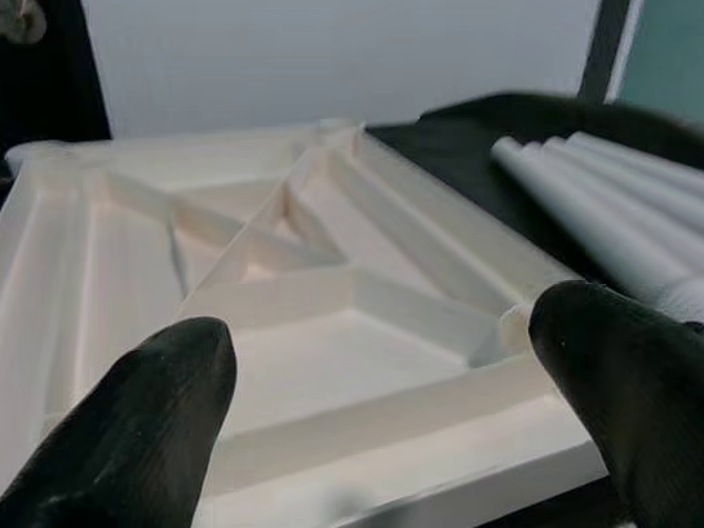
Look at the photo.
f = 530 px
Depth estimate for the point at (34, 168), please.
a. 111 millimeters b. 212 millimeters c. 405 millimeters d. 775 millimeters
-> c
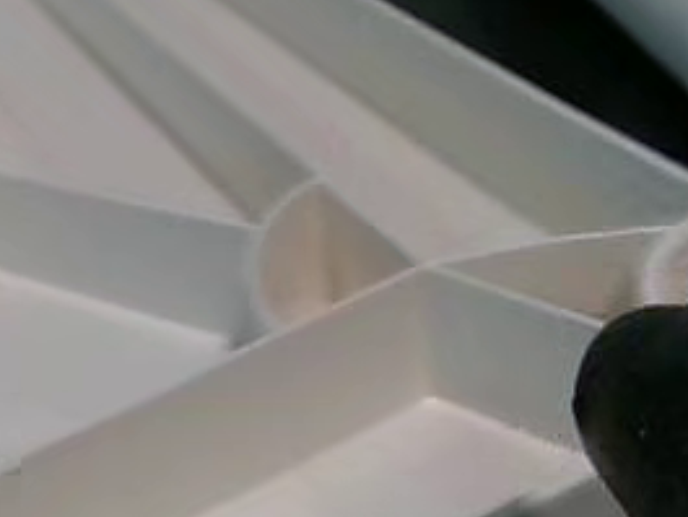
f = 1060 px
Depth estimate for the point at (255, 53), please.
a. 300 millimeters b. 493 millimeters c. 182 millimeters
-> a
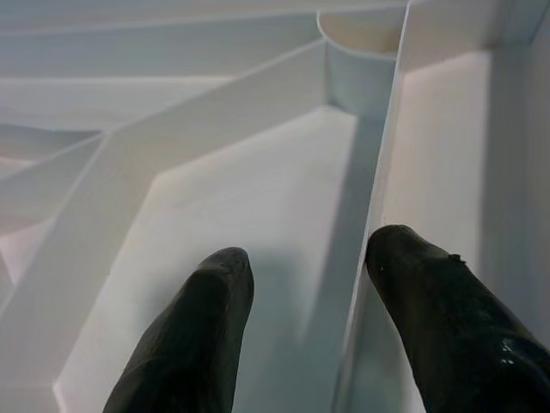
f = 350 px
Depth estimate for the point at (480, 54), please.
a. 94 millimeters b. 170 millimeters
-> b
